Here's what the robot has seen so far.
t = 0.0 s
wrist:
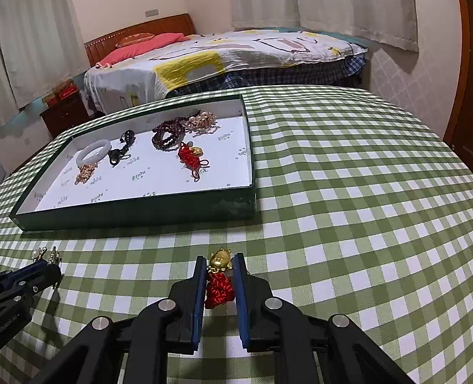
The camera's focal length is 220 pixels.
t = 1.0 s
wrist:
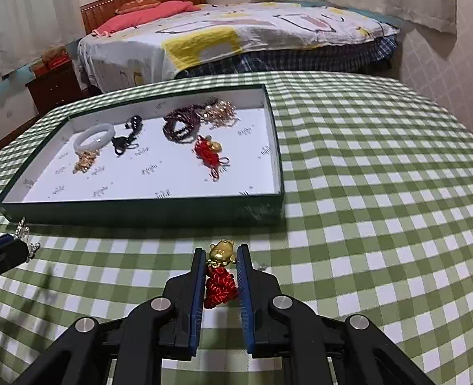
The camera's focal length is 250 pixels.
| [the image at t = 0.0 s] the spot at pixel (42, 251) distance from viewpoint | 168 millimetres |
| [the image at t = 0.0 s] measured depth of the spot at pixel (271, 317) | 66 millimetres |
